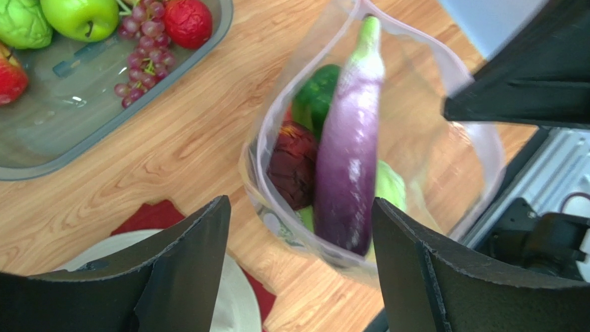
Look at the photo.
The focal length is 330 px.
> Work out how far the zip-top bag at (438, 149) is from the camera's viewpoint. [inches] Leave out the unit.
21.7
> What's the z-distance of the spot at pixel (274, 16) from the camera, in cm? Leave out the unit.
52.3
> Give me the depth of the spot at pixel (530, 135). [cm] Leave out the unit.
60.6
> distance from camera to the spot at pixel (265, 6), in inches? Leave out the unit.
20.6
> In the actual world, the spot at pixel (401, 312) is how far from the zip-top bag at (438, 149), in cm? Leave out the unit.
50.3
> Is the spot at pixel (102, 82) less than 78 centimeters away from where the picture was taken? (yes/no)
yes
